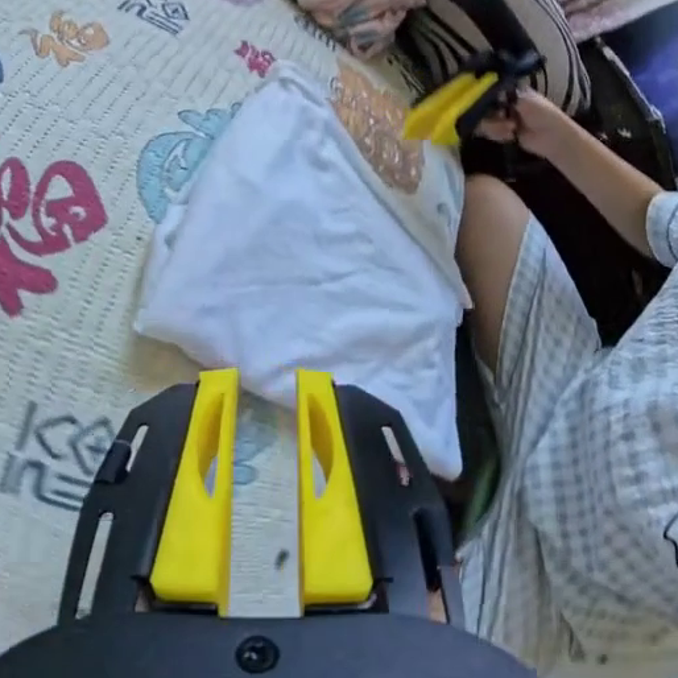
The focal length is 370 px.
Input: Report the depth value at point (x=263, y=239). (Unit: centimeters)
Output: Approximately 29.2 centimeters
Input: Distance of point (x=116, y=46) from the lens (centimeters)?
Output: Approximately 22.1 centimeters
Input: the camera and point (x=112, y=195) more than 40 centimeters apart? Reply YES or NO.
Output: NO
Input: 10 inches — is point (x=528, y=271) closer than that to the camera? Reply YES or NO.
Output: NO
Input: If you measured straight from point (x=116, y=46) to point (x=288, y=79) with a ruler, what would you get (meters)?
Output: Approximately 0.186 meters
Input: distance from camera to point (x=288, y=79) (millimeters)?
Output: Approximately 350 millimeters
